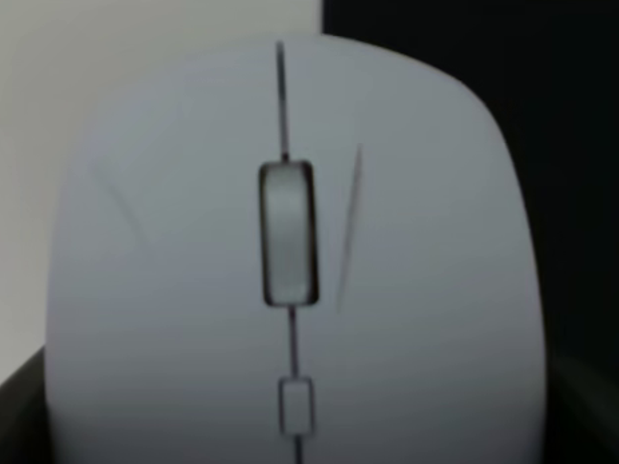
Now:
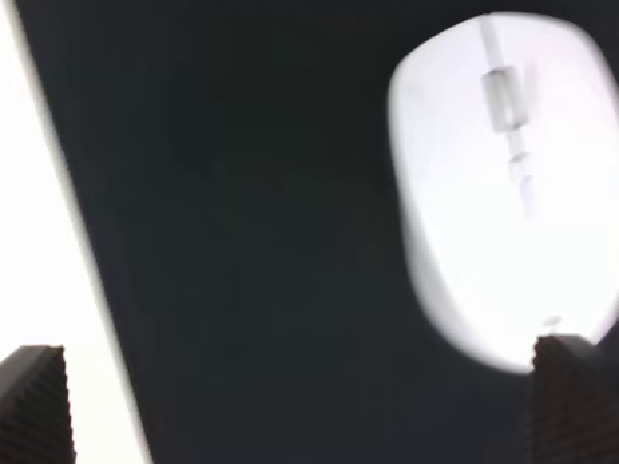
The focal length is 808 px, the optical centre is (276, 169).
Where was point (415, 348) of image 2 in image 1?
out of view
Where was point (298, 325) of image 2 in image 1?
out of view
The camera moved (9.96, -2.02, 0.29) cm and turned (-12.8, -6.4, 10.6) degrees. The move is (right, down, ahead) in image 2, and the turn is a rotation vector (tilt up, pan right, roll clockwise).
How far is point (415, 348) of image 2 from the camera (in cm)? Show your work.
Same point in image 1: out of view, so can't triangulate
Depth by eye ~ 24.7 cm
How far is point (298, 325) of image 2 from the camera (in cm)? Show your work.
Same point in image 1: out of view, so can't triangulate
Depth by eye ~ 24.6 cm
